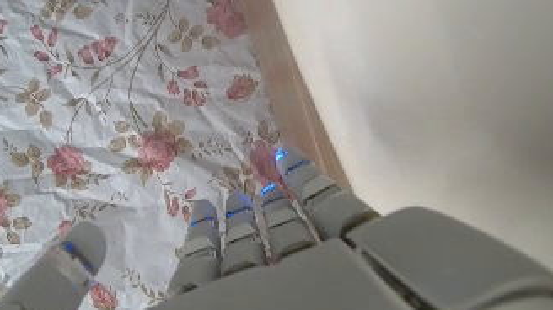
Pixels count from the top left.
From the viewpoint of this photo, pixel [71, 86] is 0.498 m away.
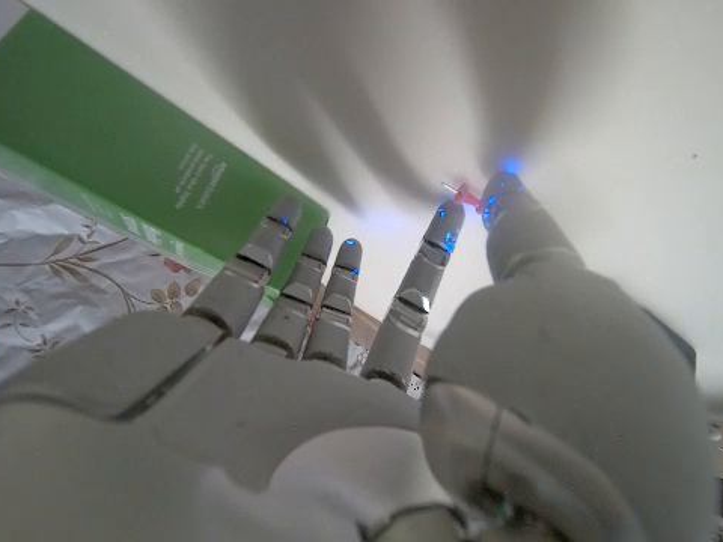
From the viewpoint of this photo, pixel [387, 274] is 0.273 m away.
